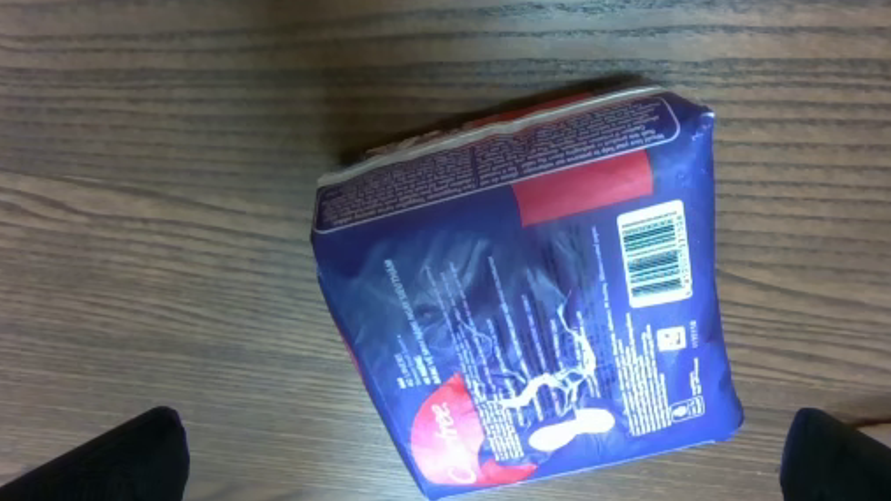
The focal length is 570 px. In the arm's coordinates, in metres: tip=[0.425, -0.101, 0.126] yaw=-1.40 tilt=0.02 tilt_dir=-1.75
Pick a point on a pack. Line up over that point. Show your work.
Pack: at (512, 234)
Going straight down, the gripper lands at: (464, 241)
Offset right in the image ≈ 0.013 m
Offset up in the image ≈ 0.003 m
Image right, in the arm's axes = (cos(yaw), sin(yaw)) = (cos(-1.40), sin(-1.40)) = (0.170, -0.985)
Image up, in the arm's axes = (-sin(yaw), cos(yaw)) = (0.985, 0.170)
Move = offset right × image right + offset up × image up = 0.013 × (0.170, -0.985) + 0.003 × (0.985, 0.170) = (0.005, -0.012) m
Goal = tip + move = (0.425, -0.101) + (0.005, -0.012) = (0.430, -0.113) m
Distance to move = √(0.005² + (-0.012)²) = 0.013 m
Lined up already (within 0.02 m)? 0.013 < 0.02, so yes
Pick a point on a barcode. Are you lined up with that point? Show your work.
Barcode: at (652, 227)
Going straight down, the gripper lands at: (464, 241)
Offset right in the image ≈ 0.053 m
Offset up in the image ≈ 0.005 m
Image right, in the arm's axes = (cos(yaw), sin(yaw)) = (cos(-1.40), sin(-1.40)) = (0.170, -0.985)
Image up, in the arm's axes = (-sin(yaw), cos(yaw)) = (0.985, 0.170)
Move = offset right × image right + offset up × image up = 0.053 × (0.170, -0.985) + 0.005 × (0.985, 0.170) = (0.014, -0.051) m
Goal = tip + move = (0.425, -0.101) + (0.014, -0.051) = (0.439, -0.152) m
Distance to move = √(0.014² + (-0.051)²) = 0.053 m
Lined up (within 0.02 m)? 0.053 ≥ 0.02, so no
